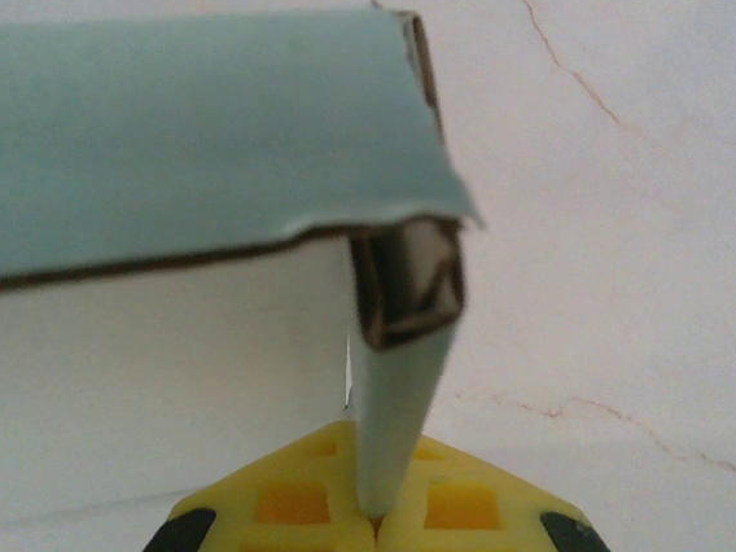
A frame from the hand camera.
What is the Euclidean distance between point (699,314) and point (60,498)? Report lengths in m.
=> 0.206 m
At what distance from the camera does point (699,154) appear? Report lengths in m.
=> 0.186 m
Is point (522,176) more in the foreground than point (219,412)? Return a boolean.
=> false
Give me the range from the camera to point (660,152). Report lengths in m.
=> 0.184 m
